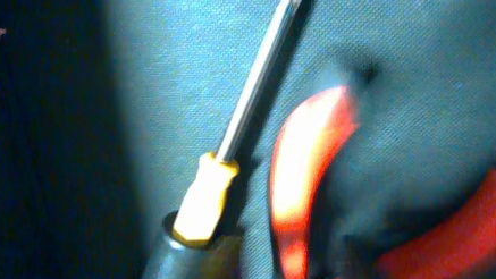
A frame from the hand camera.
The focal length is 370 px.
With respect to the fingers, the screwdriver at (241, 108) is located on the left.
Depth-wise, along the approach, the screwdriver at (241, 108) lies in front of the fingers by 23 mm.
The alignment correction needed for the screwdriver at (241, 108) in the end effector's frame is 14 mm left and 34 mm up.
